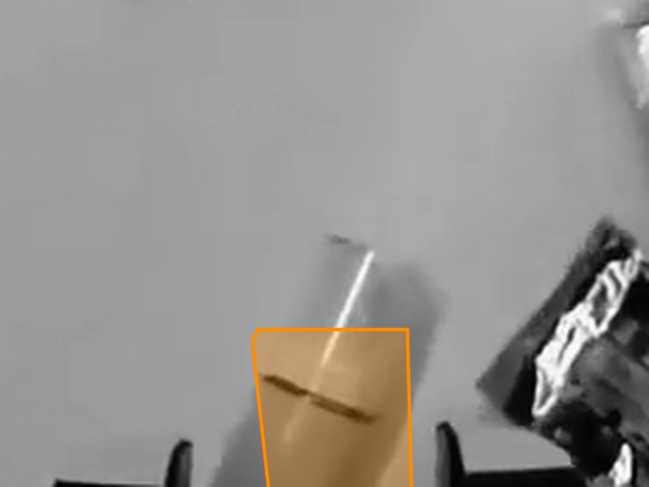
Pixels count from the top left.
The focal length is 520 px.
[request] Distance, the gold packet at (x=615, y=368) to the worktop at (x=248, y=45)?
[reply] Estimated: 18.4 cm.
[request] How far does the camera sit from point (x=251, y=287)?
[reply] Roughly 16.5 cm.
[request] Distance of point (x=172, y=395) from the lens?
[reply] Point (x=172, y=395) sits about 15.8 cm away.
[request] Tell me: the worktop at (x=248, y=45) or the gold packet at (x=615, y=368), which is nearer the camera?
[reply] It looks like the gold packet is nearer.
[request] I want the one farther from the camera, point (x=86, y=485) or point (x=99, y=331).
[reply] That's point (x=99, y=331).
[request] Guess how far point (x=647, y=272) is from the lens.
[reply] It's roughly 12.9 cm from the lens.
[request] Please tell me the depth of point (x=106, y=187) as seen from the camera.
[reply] The camera is 20.1 cm from point (x=106, y=187).
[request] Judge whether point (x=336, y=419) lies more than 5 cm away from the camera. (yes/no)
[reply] Yes.
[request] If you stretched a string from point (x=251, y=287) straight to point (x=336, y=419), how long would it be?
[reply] Roughly 6.2 cm.
